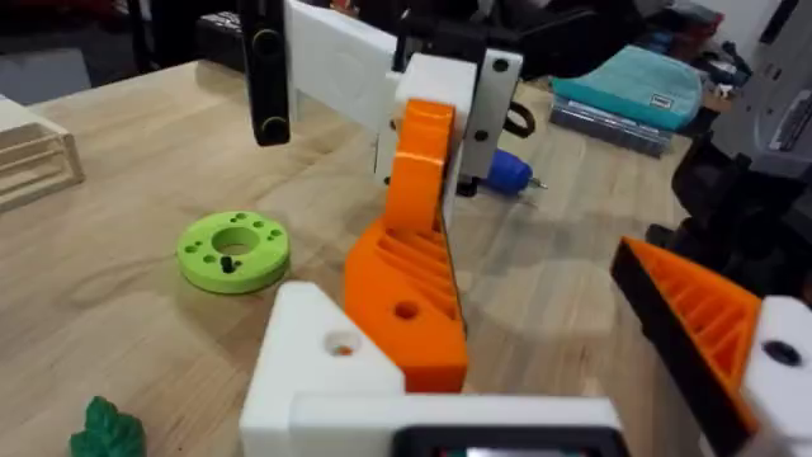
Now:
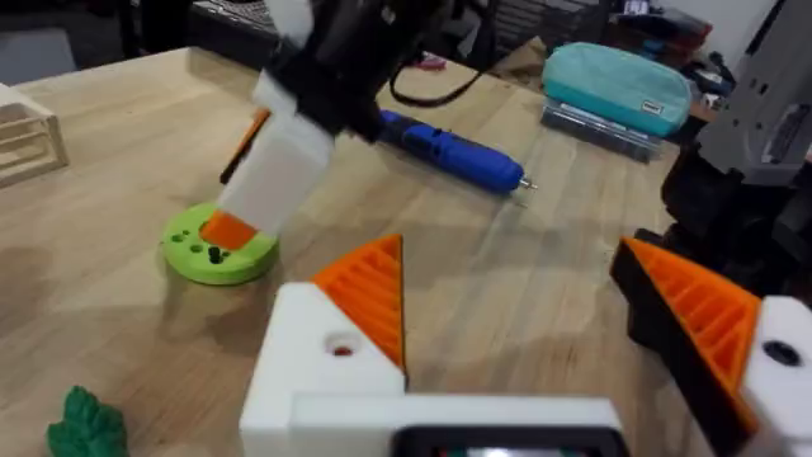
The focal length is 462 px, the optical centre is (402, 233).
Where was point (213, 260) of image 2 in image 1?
[226, 270]
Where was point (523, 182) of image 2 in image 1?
[532, 181]
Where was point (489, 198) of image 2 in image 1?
[497, 199]
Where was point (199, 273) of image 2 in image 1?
[213, 283]
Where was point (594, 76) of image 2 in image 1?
[601, 72]
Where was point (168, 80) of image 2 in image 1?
[178, 94]
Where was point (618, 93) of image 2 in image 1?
[627, 88]
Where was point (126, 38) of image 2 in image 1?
[139, 54]
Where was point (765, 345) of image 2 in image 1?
on the gripper
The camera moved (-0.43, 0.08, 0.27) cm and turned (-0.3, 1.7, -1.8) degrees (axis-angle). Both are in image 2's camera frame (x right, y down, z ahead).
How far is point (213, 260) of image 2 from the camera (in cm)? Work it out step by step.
In image 1: (226, 270)
Lens distortion: small
Without the rotation = (226, 270) rotated by (0.3, -1.7, 1.8) degrees = (209, 262)
Shift in x = 209 - 213 = -4 px, too small to triangulate
Depth: about 35.0 cm
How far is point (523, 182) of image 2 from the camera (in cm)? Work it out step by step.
In image 1: (532, 181)
Lens distortion: small
Without the rotation = (532, 181) rotated by (0.3, -1.7, 1.8) degrees = (519, 183)
Shift in x = 519 - 523 = -4 px, too small to triangulate
Depth: about 58.9 cm
